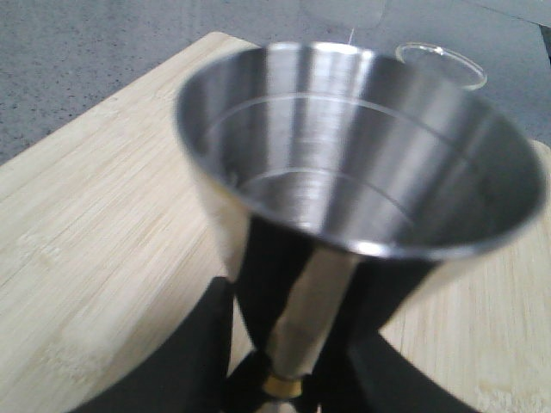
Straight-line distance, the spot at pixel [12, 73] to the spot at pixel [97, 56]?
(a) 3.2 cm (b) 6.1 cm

(b) 6.1 cm

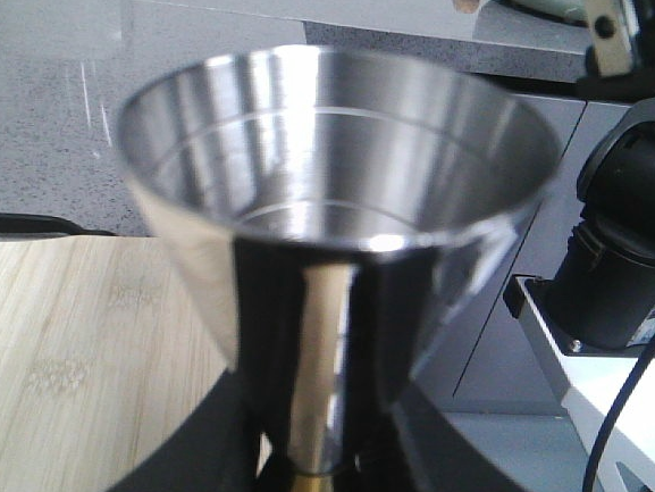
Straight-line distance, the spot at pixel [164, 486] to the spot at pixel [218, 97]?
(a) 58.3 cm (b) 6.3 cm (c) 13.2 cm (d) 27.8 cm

(b) 6.3 cm

